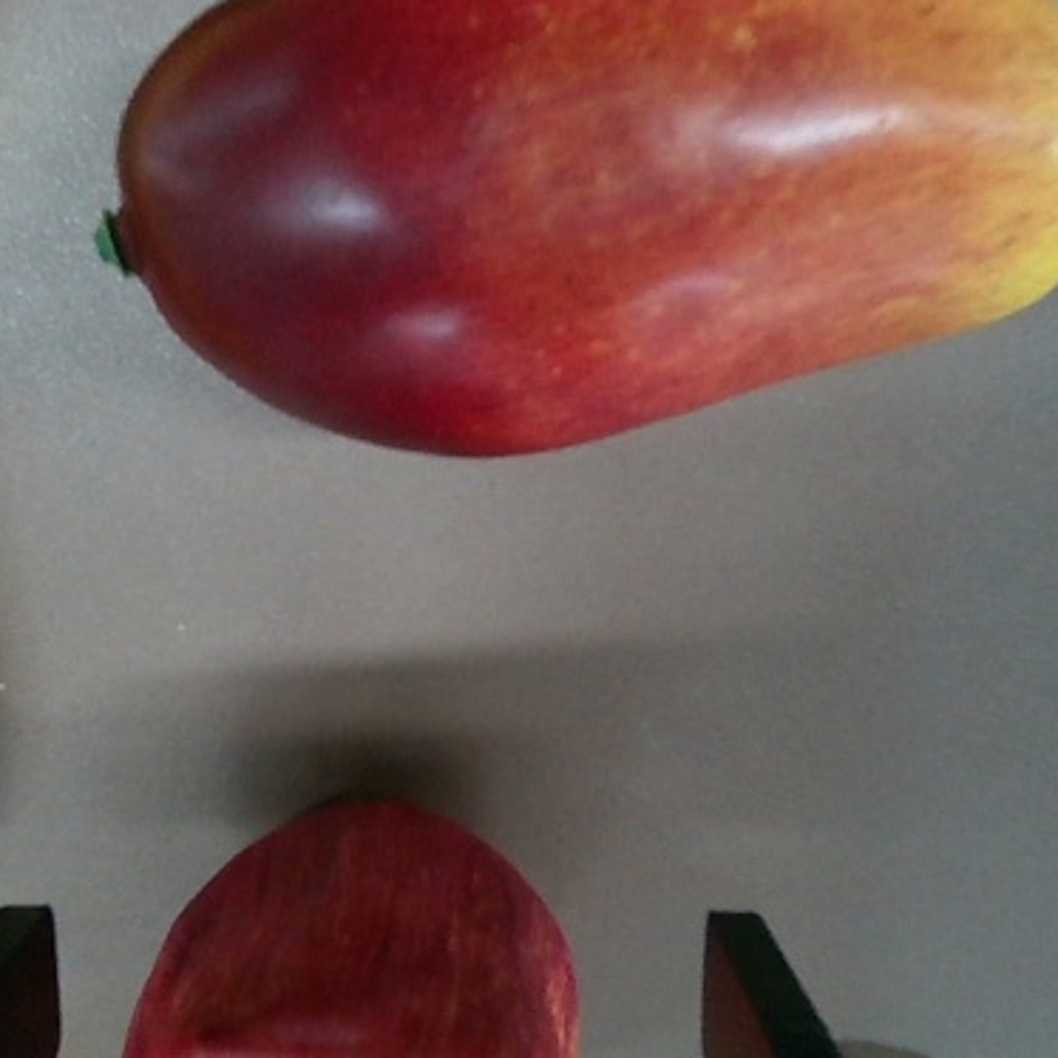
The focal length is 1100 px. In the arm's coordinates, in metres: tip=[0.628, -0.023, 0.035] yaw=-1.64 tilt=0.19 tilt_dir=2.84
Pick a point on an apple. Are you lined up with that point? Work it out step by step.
Apple: at (355, 1039)
Spot straight below the gripper: (379, 969)
Gap right in the image ~ 0.000 m
Gap up in the image ~ 0.005 m (measured parallel to the ground, though from here the point appears below the landing spot)
Image right, in the arm's axes = (cos(yaw), sin(yaw)) = (cos(-1.64), sin(-1.64)) = (-0.069, -0.998)
Image up, in the arm's axes = (-sin(yaw), cos(yaw)) = (0.998, -0.069)
Move = gap right * image right + gap up * image up = 0.000 * (-0.069, -0.998) + 0.005 * (0.998, -0.069) = (0.005, 0.000) m
New position = tip + move = (0.628, -0.023) + (0.005, 0.000) = (0.633, -0.023) m
Length of the move = sqrt(0.005**2 + 0.000**2) = 0.005 m
Lined up (within 0.02 m)? 0.005 < 0.02, so yes
